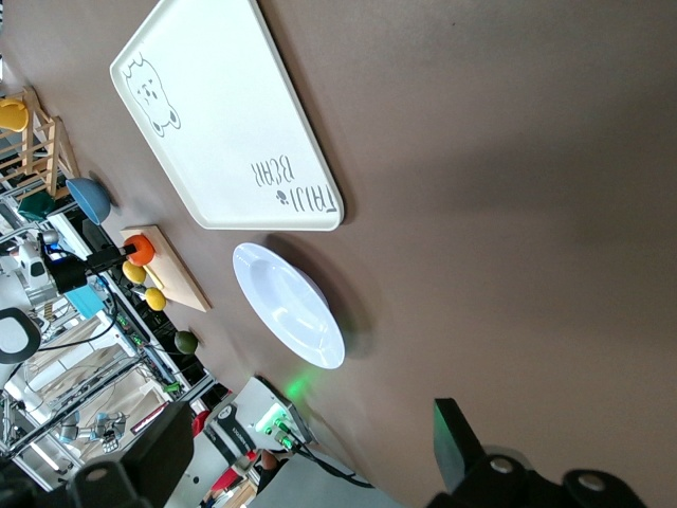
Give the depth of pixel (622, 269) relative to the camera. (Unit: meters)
0.254 meters
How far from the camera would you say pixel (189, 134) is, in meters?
0.544 meters
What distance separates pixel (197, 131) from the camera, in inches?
20.6 inches
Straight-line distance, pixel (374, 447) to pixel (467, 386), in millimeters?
392 millimeters
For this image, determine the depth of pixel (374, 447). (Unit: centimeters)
76.4 centimeters
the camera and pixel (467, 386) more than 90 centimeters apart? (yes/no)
no
